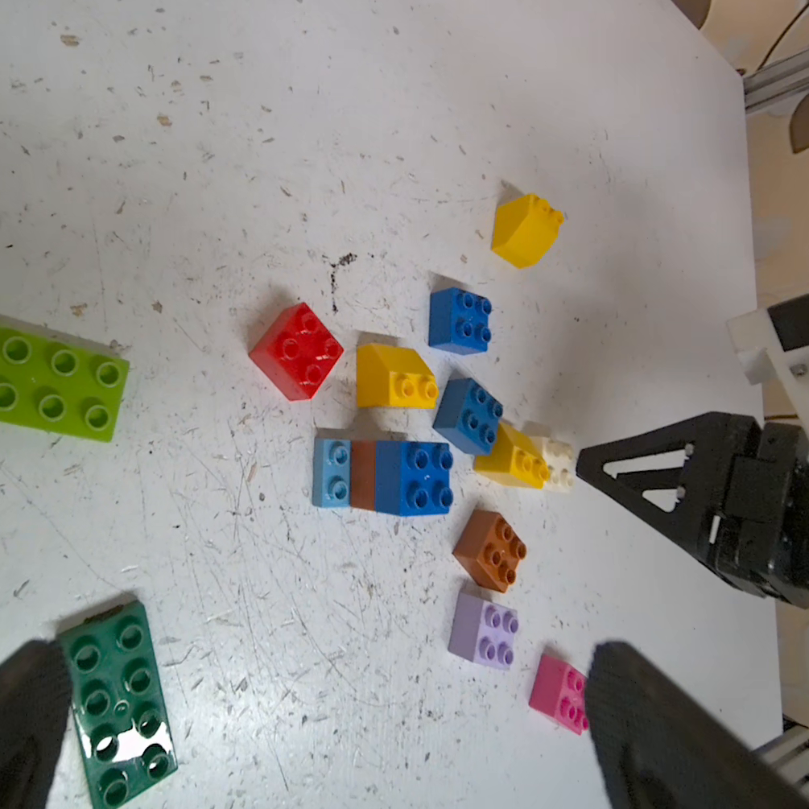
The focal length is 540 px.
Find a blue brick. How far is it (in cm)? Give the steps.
Location: (456, 310)
Edges: (430, 319), (488, 322)
Apparent span = √((488 − 430)² + (322 − 319)²) = 58 px
Physical span ≈ 3.6 cm
Depth = focal length × physical span ÷ apparent span = 540 × 3.6 ÷ 58 = 33.5 cm
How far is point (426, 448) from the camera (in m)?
0.25
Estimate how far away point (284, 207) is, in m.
0.28
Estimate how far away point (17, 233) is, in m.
0.21
